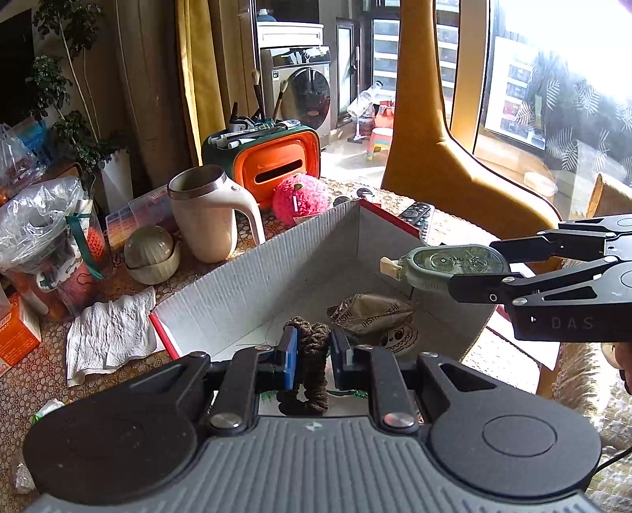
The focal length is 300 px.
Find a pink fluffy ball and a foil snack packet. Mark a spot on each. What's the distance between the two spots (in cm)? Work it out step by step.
Pink fluffy ball: pixel (302, 199), depth ≈ 46.5 cm
Foil snack packet: pixel (367, 312), depth ≈ 30.5 cm
Gap in the image plane ≈ 17.0 cm
Depth gap = 46.5 - 30.5 = 16.0 cm
Straight-line distance = √(gap in the image plane² + depth gap²) = √(17.0² + 16.0²) = 23.3 cm
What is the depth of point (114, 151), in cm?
123.7
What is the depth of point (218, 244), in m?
0.430
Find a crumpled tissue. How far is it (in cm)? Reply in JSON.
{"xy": [111, 332], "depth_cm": 34.5}
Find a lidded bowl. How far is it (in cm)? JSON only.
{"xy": [152, 252], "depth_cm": 37.4}
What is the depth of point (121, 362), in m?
0.306
